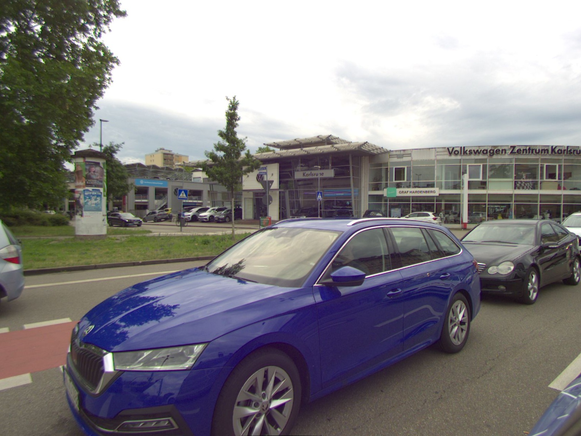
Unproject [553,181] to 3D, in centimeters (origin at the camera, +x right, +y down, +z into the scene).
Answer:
(2343, -309, 3254)

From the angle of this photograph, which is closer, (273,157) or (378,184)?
(378,184)

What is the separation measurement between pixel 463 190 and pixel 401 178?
8062 mm

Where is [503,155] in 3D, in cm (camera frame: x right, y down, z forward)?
(1901, -534, 3256)

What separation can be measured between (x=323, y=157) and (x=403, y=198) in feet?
32.7

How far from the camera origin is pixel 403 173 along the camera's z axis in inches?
1550

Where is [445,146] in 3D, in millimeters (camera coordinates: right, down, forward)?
(14341, -6321, 33701)

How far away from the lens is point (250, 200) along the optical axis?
42143 mm

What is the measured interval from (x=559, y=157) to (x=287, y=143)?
2965 centimetres

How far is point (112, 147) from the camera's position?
78.5 feet

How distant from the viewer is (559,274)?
7.96 metres

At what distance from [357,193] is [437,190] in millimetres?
7847

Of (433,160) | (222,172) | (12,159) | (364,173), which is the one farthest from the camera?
(364,173)

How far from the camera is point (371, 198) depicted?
3771 centimetres

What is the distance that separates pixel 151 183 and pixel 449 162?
54.9m

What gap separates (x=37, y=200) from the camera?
2164 centimetres

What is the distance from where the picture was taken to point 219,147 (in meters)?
16.4

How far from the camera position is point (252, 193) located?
4204 centimetres

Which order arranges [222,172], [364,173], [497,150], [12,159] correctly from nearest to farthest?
[222,172]
[12,159]
[497,150]
[364,173]

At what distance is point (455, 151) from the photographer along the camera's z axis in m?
33.3

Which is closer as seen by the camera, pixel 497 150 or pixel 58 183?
pixel 58 183

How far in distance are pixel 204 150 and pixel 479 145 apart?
26441mm

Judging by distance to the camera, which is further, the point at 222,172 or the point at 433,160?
the point at 433,160
